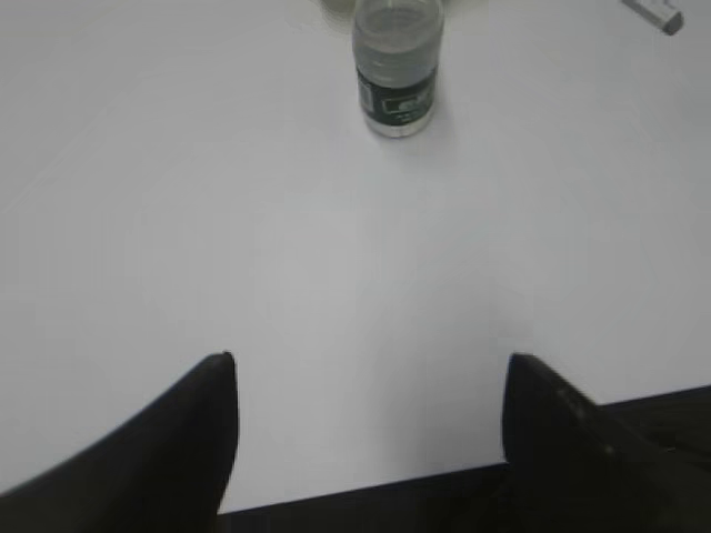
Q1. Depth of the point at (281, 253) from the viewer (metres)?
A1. Around 0.42 m.

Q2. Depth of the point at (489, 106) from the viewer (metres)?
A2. Around 0.44 m.

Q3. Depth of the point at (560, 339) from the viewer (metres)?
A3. Around 0.38 m.

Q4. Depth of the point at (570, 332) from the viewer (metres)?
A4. Around 0.38 m.

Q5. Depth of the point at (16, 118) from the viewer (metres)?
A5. Around 0.48 m.

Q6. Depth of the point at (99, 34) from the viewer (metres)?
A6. Around 0.49 m.

